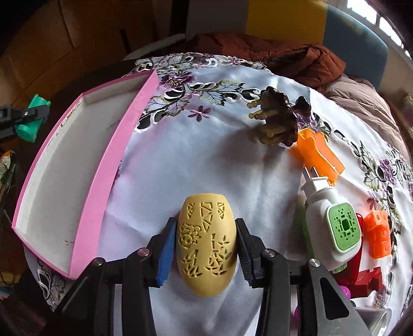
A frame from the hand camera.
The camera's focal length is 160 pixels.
(1) The white embroidered cloth at x=206, y=144 is it farther from camera than the box at x=113, y=165? Format: JSON
Solution: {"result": true}
(2) Determine the distance from the white embroidered cloth at x=206, y=144 to the box at x=113, y=165. Measure in centimeters. Format: JSON
Solution: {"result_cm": 9.7}
(3) What's the camera's distance to the yellow egg-shaped shell at x=206, y=243 (centimeters)? Format: JSON
Solution: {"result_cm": 9.3}
(4) So which is further, the spot at x=311, y=104 or the spot at x=223, y=192? Format: JSON
Solution: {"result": "spot at x=311, y=104"}
(5) From this vantage point, how far off is the spot at x=276, y=193 (centimeters)? Format: JSON
Solution: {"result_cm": 13.6}
(6) Identify the one closer to the camera: the spot at x=331, y=169 or the spot at x=93, y=164. Format: JSON
Solution: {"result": "spot at x=331, y=169"}
(7) What's the range from the camera to the spot at x=317, y=121 (centimeters)? Format: JSON
Solution: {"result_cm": 18.5}
(8) What distance is there between the yellow egg-shaped shell at x=206, y=243 and the spot at x=276, y=193 (centimeters)? Format: JSON
Solution: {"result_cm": 8.2}
